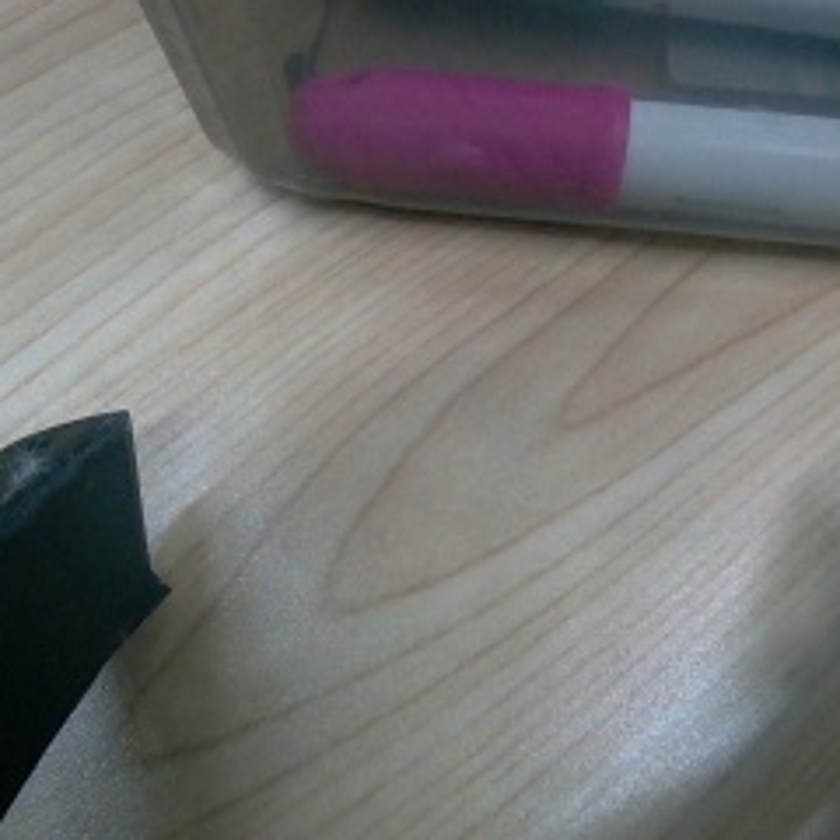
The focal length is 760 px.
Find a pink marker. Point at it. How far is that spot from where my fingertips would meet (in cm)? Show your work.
Where the fingertips would meet: at (509, 471), depth ≈ 11.4 cm
Pink marker: at (404, 131), depth ≈ 10.5 cm
Forward = object depth − fingertip depth = 10.5 − 11.4 = -0.9 cm
Right of the fingertips ≈ -1.5 cm
Down from the fingertips ≈ -4.8 cm
Distance = √(forward² + right² + down²) = √((-0.9)² + (-1.5)² + (-4.8)²) = 5.1 cm
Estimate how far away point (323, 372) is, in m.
0.111
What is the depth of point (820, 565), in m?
0.100
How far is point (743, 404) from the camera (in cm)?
11.0
